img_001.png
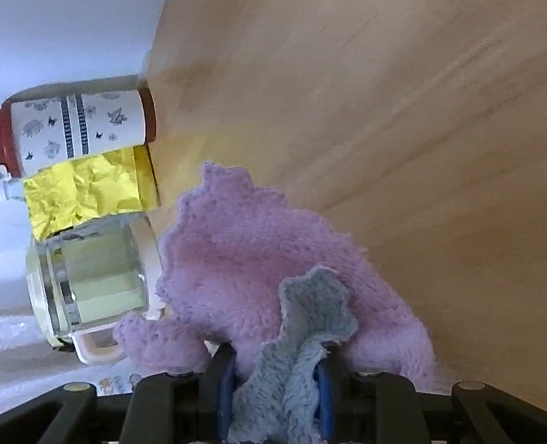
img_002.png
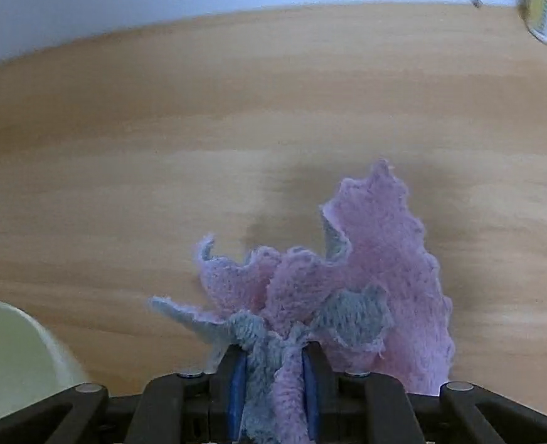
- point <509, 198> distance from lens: 225 millimeters
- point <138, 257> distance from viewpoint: 256 millimeters
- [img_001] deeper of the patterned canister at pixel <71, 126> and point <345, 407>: The patterned canister at pixel <71, 126>
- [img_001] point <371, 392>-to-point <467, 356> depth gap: 37 millimeters
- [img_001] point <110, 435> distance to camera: 84 millimeters
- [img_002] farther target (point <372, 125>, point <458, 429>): Point <372, 125>
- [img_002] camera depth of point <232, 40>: 321 millimeters
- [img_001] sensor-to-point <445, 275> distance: 136 millimeters
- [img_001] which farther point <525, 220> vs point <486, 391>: Point <525, 220>
